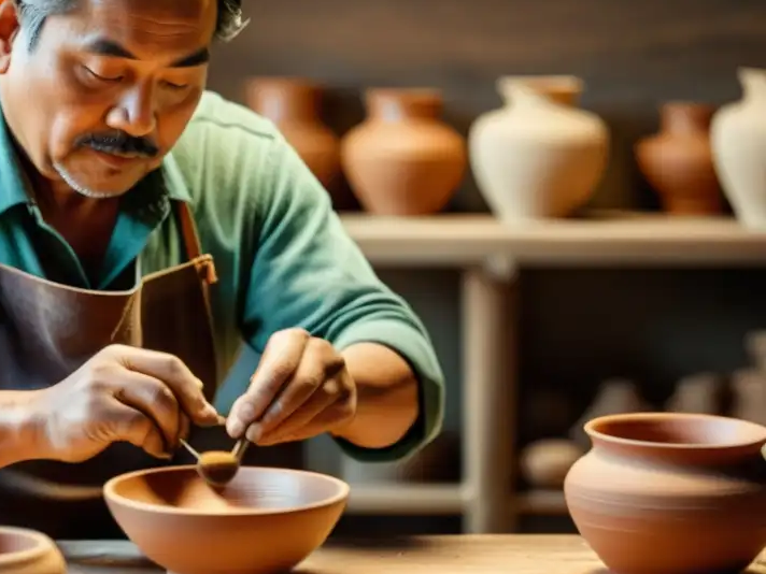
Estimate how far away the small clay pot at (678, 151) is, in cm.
434.8
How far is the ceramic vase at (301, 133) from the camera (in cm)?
430.1
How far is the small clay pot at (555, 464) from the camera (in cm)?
418.0
